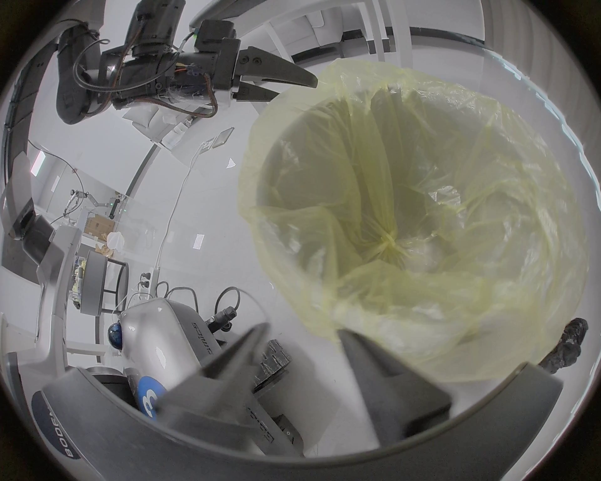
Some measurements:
**Question:** What depth would a depth sensor at the camera report for the spot at [204, 312]?
(1) 43.1 cm
(2) 72.4 cm
**Answer:** 1

**Question:** closer to camera: the spot at [332, 349] or the spot at [203, 157]?
(1) the spot at [203, 157]
(2) the spot at [332, 349]
**Answer:** 2

**Question:** Is the spot at [185, 265] farther from the camera than the spot at [332, 358], or is it the other way around?
(1) the spot at [332, 358]
(2) the spot at [185, 265]
**Answer:** 2

**Question:** Is the spot at [165, 275] more remote from the camera than the spot at [207, 256]?
(1) Yes
(2) No
**Answer:** 1

**Question:** Measure the spot at [165, 275] to the spot at [204, 312], straight line.
(1) 35.5 cm
(2) 73.1 cm
**Answer:** 1

